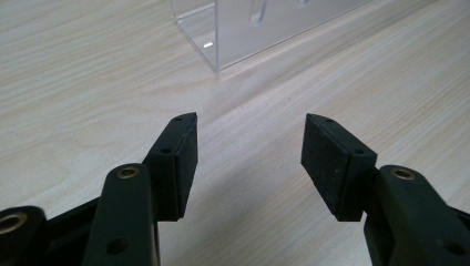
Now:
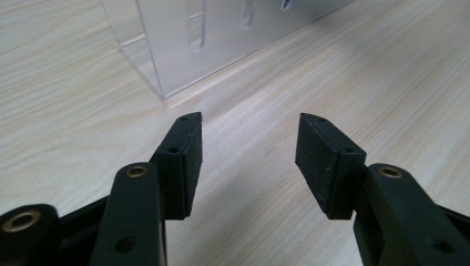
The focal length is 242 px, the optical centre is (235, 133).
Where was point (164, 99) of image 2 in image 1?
[217, 71]
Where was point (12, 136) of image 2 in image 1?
[84, 95]
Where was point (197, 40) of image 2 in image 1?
[257, 14]
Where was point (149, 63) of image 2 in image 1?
[202, 37]
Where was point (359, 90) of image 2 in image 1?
[408, 76]
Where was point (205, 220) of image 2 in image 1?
[257, 183]
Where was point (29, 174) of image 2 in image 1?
[100, 129]
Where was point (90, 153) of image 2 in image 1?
[151, 115]
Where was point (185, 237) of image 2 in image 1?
[239, 196]
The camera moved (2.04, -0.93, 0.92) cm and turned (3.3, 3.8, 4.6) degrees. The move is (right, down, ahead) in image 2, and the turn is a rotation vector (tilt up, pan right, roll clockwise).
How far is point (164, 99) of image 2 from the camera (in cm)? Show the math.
In image 1: (217, 71)
Lens distortion: small
With the camera's turn undone = (217, 71) rotated by (-3.3, -3.8, -4.6) degrees = (197, 87)
Disparity in x = 197 - 164 = 33 px
Pixels from centre = 197 - 235 = -38 px
Depth = (focal length · move right - pixels from centre · move ahead) / disparity = (242 · 2.04 - (-38) · 0.92) / 33 = (493.68 - (-34.96)) / 33 = 528.64 / 33 = 16.0 cm
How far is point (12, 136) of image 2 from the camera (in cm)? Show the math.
In image 1: (84, 95)
Lens distortion: small
With the camera's turn undone = (84, 95) rotated by (-3.3, -3.8, -4.6) degrees = (60, 121)
Disparity in x = 60 - 12 = 48 px
Pixels from centre = 60 - 235 = -175 px
Depth = (focal length · move right - pixels from centre · move ahead) / disparity = (242 · 2.04 - (-175) · 0.92) / 48 = (493.68 - (-161)) / 48 = 654.68 / 48 = 13.6 cm
